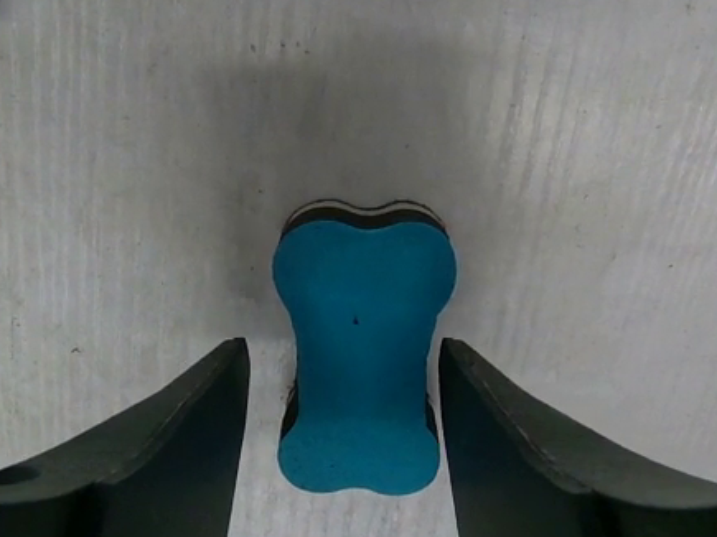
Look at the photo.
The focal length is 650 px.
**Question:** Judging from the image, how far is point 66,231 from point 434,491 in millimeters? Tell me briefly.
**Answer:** Somewhere around 123 millimetres.

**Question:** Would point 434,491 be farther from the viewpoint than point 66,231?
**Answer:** Yes

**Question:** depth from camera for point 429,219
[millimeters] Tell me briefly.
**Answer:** I'd estimate 142 millimetres.

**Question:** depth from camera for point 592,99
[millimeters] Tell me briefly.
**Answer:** It's roughly 146 millimetres from the lens.

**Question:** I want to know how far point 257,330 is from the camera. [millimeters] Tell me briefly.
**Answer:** Roughly 166 millimetres from the viewpoint.

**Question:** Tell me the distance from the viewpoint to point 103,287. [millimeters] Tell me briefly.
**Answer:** Roughly 162 millimetres.

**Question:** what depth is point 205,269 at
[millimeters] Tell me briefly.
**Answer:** Roughly 160 millimetres.

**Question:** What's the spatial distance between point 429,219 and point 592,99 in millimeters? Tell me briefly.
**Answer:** ~46 millimetres

